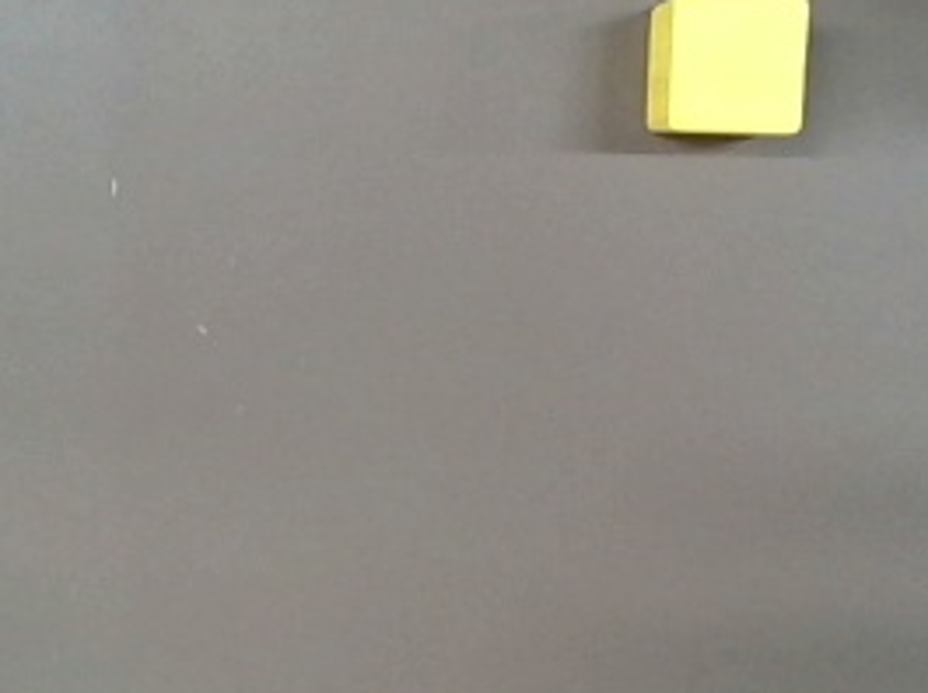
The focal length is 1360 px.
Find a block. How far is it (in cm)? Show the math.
Location: (726, 57)
Edges: (649, 64), (803, 64)
Size in pixels = 803 - 649 = 154 px
True size: about 5.6 cm
Depth = focal length * true size / size in pixels = 1360 * 5.6 / 154 = 49.5 cm
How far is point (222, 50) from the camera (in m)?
0.54
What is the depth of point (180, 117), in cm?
54.8
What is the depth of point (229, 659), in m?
0.59
